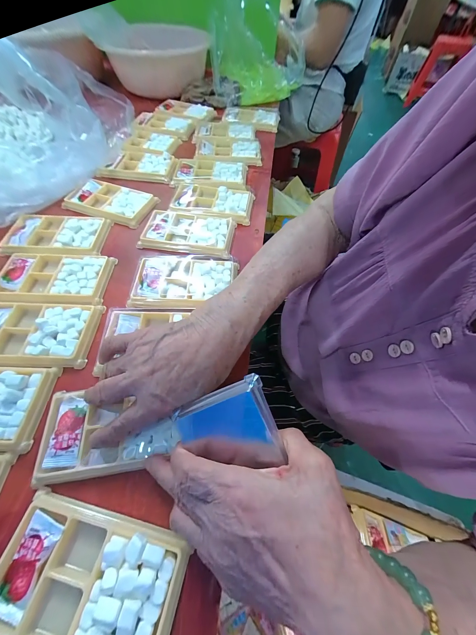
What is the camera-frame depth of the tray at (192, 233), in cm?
36.3
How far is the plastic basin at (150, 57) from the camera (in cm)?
59.6
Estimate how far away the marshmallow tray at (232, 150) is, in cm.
49.5
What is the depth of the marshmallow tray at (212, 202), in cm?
40.5
